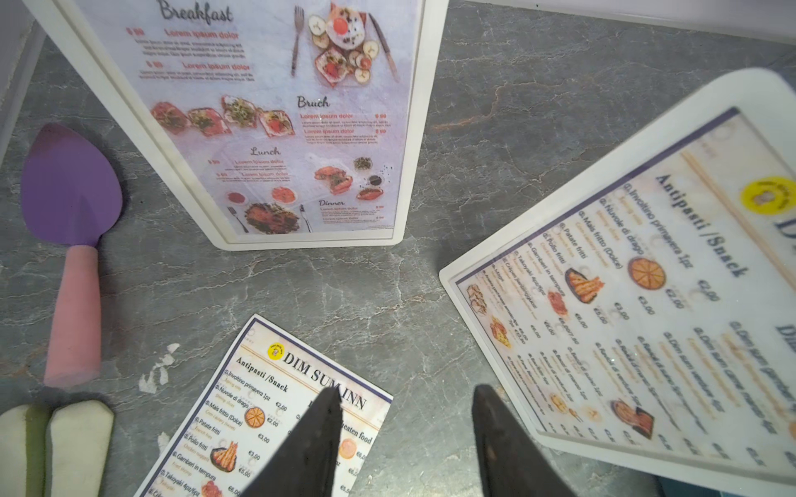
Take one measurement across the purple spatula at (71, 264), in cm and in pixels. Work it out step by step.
Actual size ≈ 20.6 cm
Edge pixels: (71, 131), (71, 385)
Size in the image = 385 − 131 = 254 px
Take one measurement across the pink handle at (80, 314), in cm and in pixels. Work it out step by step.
Actual size ≈ 10.2 cm
Edge pixels: (70, 386), (90, 246)
Size in the image = √((90 − 70)² + (386 − 246)²) = 141 px
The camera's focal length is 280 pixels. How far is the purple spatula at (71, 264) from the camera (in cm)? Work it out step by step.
Distance from the camera = focal length × actual size / size in the image = 280 × 20.6 / 254 = 22.7 cm
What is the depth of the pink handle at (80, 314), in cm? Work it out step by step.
Distance from the camera = focal length × actual size / size in the image = 280 × 10.2 / 141 = 20.3 cm
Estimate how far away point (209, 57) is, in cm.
13.0
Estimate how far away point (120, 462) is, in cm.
20.9
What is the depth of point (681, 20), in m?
0.445
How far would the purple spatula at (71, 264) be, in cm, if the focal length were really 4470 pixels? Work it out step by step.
Distance from the camera = focal length × actual size / size in the image = 4470 × 20.6 / 254 = 362.5 cm
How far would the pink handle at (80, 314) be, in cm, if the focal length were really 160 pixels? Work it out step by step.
Distance from the camera = focal length × actual size / size in the image = 160 × 10.2 / 141 = 11.6 cm
